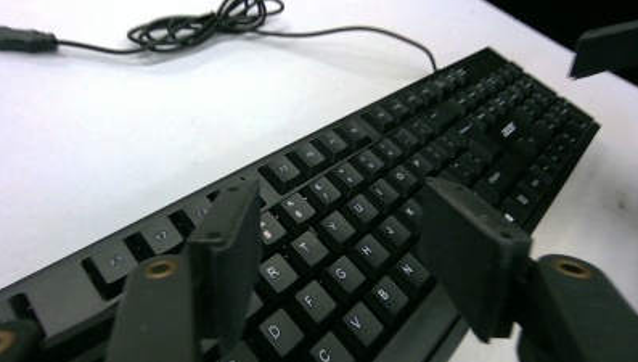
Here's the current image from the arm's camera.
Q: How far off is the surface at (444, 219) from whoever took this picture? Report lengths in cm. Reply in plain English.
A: The depth is 8.8 cm.
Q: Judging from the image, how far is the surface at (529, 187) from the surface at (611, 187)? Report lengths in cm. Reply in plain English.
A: My estimate is 12.4 cm.
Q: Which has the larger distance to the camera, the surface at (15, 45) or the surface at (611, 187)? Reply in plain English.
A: The surface at (611, 187) is deeper.
